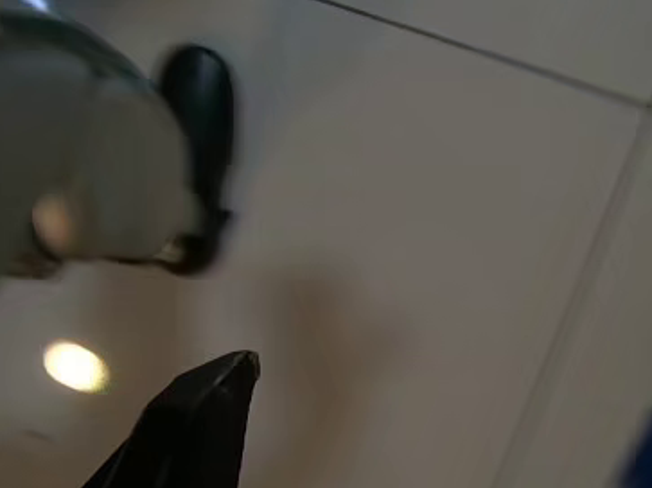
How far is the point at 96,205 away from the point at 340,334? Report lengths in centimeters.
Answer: 37.9 centimeters
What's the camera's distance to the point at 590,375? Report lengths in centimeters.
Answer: 62.5 centimeters
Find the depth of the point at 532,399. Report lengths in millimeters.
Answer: 638 millimeters
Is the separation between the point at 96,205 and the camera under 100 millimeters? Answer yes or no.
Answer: no
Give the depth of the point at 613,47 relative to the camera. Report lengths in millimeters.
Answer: 541 millimeters
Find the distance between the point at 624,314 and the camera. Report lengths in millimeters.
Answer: 604 millimeters
